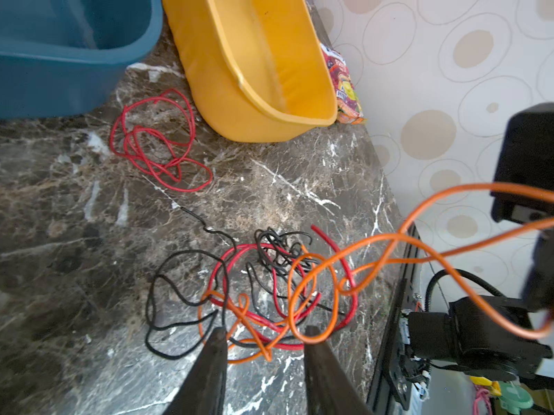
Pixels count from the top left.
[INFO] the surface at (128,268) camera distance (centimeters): 13.7
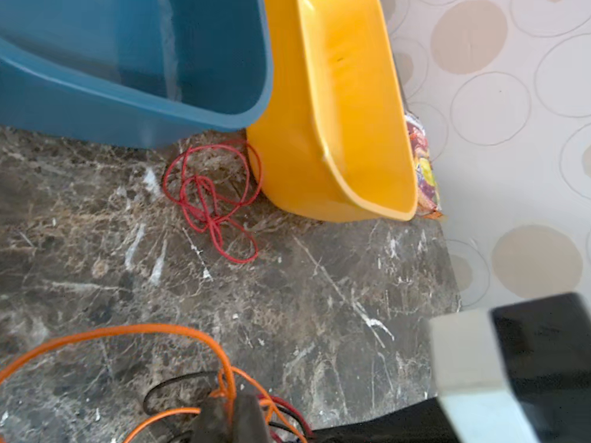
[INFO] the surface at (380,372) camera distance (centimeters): 38.0
